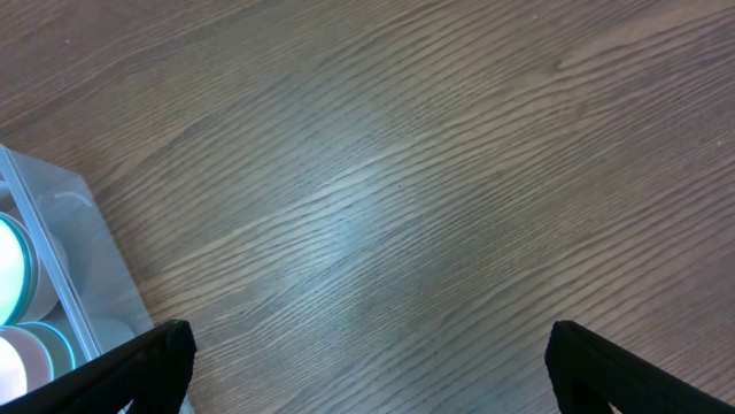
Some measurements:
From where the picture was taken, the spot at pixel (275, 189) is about 370 millimeters away.
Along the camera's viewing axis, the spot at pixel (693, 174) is 358 millimeters out.
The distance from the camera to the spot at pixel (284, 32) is 390 millimeters.
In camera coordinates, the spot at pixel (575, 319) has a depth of 345 millimeters.
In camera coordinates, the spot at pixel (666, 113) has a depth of 366 millimeters.
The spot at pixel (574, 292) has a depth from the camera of 348 millimeters.
